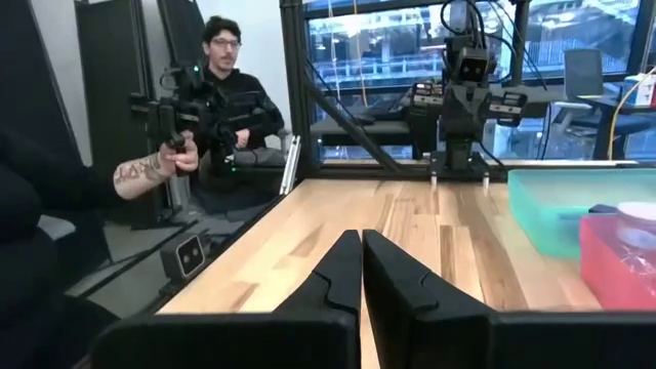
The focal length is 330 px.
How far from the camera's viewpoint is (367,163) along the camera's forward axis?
2.765ft

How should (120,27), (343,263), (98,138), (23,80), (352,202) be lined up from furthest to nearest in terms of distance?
(98,138), (120,27), (23,80), (352,202), (343,263)

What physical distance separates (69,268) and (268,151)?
183.1 cm

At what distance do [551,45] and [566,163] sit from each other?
128.95 inches

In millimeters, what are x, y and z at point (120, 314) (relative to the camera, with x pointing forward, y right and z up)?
(1725, -1126, -675)

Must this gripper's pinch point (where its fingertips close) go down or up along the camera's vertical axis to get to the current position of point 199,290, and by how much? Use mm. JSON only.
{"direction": "down", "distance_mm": 114}

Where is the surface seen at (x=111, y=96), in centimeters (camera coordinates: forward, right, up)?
(247.3, -168.3, 66.6)

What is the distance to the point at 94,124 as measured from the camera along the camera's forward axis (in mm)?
2572

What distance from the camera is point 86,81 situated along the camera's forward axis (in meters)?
2.50

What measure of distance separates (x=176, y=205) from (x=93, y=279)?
94.0 cm

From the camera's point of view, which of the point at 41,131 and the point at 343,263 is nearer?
the point at 343,263

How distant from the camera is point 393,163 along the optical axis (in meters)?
0.77

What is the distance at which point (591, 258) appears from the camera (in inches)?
14.20

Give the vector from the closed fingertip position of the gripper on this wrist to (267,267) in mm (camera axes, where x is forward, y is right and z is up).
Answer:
(348, -104, -94)

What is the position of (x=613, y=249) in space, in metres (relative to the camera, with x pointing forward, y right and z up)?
(0.348, 0.295, -0.068)

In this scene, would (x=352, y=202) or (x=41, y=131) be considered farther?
(x=41, y=131)

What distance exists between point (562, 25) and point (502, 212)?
11.950 ft

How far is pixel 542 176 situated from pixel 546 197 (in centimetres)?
3.8

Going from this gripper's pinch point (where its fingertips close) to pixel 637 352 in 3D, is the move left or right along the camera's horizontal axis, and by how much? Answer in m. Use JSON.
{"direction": "right", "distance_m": 0.023}

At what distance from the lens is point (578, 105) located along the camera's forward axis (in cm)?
272.4

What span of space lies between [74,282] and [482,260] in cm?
240.7

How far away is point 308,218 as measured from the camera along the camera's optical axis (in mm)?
601

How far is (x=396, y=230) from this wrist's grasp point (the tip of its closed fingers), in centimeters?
44.3

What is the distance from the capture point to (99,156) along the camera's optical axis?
2639mm

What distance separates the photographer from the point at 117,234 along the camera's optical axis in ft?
8.89

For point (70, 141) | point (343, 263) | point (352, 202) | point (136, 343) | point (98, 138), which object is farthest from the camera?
point (98, 138)

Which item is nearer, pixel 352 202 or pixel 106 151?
pixel 352 202
